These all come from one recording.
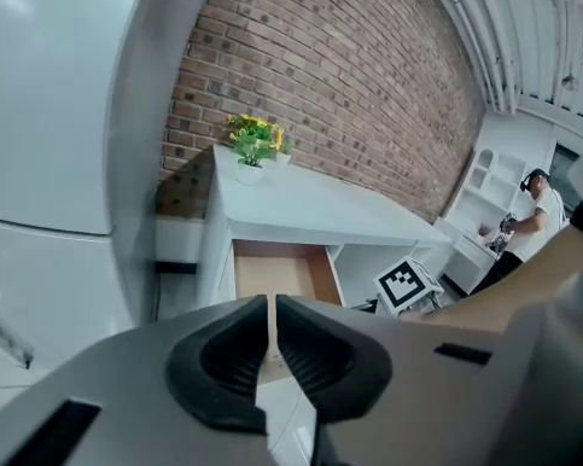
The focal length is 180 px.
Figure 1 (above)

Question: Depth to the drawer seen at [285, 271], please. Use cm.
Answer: About 53.8 centimeters.

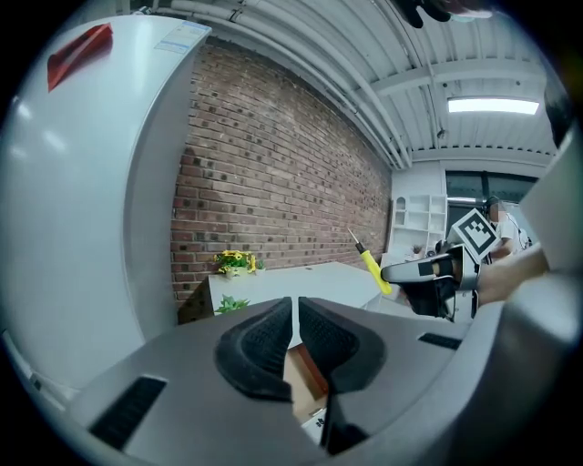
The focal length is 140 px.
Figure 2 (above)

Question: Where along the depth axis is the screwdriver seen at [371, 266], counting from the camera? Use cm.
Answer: About 20.6 centimeters.

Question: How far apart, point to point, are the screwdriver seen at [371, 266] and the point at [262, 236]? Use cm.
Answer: About 77.1 centimeters.

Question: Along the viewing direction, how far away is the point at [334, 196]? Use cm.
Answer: About 131.2 centimeters.

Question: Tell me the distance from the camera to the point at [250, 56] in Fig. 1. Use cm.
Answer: About 50.7 centimeters.

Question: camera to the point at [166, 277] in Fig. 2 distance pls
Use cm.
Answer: About 43.6 centimeters.

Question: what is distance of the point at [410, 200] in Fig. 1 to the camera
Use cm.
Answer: About 165.3 centimeters.

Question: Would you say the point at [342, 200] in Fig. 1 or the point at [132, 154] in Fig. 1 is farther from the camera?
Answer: The point at [342, 200] in Fig. 1.

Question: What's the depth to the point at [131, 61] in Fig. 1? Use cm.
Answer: About 10.4 centimeters.

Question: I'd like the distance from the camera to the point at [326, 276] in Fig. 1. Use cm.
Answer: About 52.0 centimeters.

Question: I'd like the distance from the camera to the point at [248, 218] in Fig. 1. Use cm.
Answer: About 26.1 centimeters.

